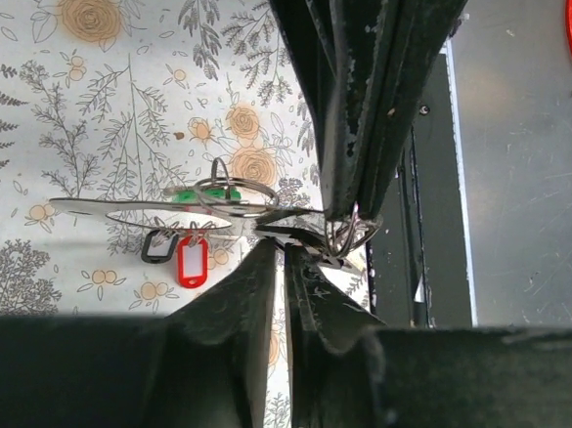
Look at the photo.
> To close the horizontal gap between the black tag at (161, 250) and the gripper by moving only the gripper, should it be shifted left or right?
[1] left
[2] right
[1]
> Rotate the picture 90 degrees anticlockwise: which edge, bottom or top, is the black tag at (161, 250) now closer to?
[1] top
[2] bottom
[2]
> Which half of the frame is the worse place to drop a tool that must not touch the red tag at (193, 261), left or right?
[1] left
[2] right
[1]
